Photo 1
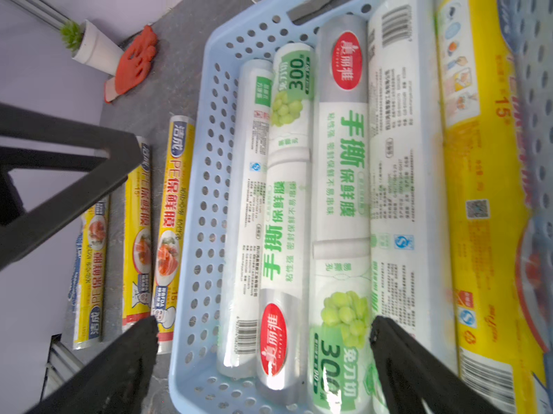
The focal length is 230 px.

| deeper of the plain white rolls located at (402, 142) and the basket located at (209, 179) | The basket |
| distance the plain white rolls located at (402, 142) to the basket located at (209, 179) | 17 centimetres |
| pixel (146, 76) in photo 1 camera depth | 48 centimetres |
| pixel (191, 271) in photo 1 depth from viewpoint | 22 centimetres |
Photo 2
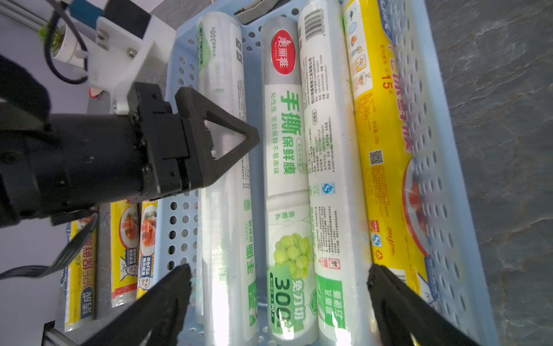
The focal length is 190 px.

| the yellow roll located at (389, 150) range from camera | 15 centimetres |
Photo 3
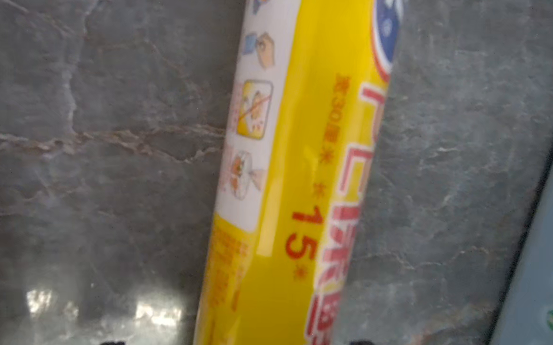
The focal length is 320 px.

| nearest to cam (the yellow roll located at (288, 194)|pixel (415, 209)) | The yellow roll located at (288, 194) |
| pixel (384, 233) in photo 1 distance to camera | 17 centimetres |
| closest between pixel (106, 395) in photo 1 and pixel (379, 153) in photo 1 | Pixel (106, 395) in photo 1 |
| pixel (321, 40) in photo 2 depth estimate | 18 centimetres |
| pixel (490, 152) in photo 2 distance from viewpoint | 15 centimetres |
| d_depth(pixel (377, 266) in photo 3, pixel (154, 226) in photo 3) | 3 centimetres |
